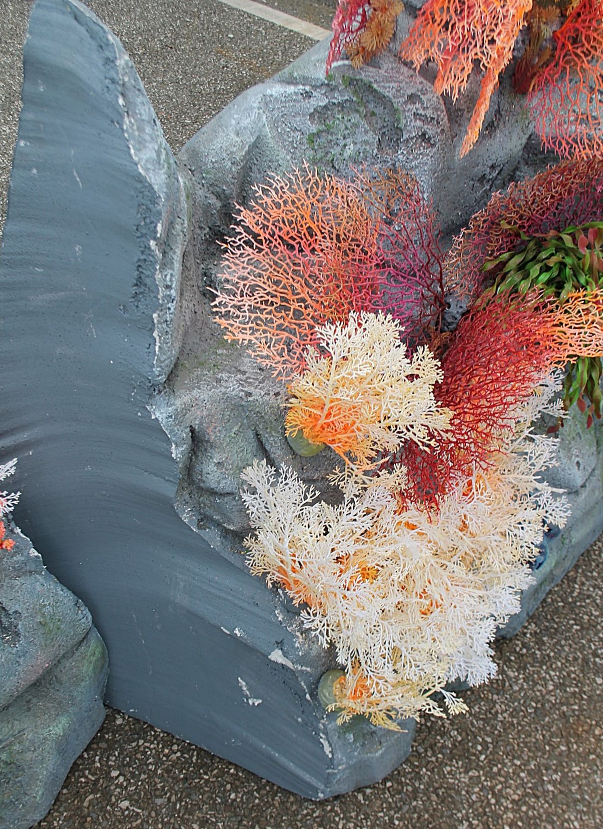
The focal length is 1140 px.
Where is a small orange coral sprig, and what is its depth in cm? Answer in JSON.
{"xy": [366, 390], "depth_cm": 116.7}
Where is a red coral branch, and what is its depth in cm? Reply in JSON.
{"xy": [481, 391], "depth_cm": 128.3}
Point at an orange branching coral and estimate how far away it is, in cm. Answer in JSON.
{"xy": [328, 262], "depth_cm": 123.2}
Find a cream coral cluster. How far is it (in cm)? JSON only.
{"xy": [394, 552], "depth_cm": 128.3}
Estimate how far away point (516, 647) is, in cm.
162.4
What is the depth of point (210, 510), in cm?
125.3
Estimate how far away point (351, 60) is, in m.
1.306
